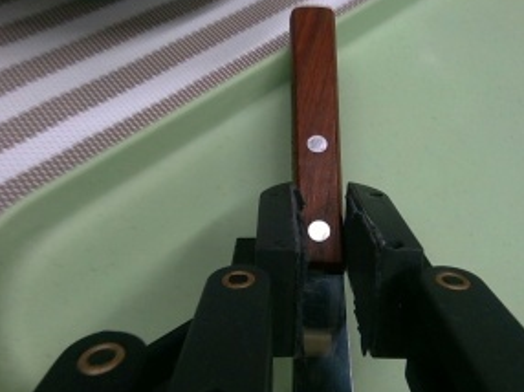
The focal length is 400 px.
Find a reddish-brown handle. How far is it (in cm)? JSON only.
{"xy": [314, 46], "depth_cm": 12.5}
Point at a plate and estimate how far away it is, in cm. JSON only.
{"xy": [508, 99], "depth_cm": 17.0}
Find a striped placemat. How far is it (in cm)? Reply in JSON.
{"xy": [39, 76], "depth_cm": 14.8}
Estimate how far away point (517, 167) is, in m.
0.153
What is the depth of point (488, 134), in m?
0.159
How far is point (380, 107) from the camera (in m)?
0.158
